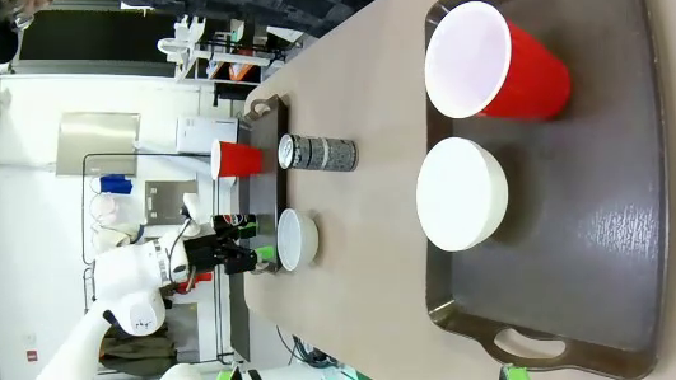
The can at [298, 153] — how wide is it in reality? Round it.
0.05 meters
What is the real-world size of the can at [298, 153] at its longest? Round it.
0.12 meters
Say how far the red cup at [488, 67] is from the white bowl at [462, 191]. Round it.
0.13 meters
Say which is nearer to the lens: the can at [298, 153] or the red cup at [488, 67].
the red cup
